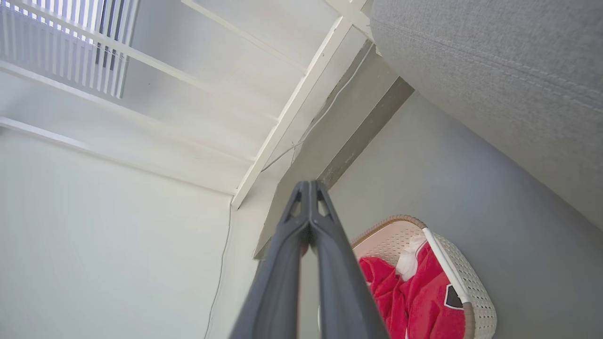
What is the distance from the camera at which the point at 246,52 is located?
0.87 meters

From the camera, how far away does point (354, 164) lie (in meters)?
0.78

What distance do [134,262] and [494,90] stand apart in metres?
1.10

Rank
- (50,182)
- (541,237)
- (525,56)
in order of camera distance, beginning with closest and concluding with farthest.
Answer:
(525,56) < (541,237) < (50,182)

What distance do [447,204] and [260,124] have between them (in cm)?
79.7

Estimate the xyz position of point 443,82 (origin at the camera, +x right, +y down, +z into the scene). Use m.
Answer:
(0.151, -0.090, 0.244)

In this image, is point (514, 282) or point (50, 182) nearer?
point (514, 282)

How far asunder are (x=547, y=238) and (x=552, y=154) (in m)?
0.27

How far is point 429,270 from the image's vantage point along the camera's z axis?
387mm

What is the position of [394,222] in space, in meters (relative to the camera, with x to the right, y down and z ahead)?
(0.164, 0.098, 0.409)

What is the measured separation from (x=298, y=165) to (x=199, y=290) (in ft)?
2.19

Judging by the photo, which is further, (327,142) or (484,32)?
(327,142)

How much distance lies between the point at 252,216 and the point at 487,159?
0.90 meters

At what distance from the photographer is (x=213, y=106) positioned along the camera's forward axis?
3.159 feet

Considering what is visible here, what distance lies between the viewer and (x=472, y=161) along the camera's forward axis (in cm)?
45.3

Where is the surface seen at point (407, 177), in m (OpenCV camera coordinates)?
(0.265, 0.025, 0.577)

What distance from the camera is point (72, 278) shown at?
735 mm

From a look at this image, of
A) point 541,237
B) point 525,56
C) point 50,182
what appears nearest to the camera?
point 525,56

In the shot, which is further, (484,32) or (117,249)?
(117,249)

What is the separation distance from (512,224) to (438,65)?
307 millimetres

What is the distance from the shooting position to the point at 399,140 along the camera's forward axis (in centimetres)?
64.2

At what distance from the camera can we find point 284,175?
3.623ft

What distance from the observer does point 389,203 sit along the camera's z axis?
59.6 cm
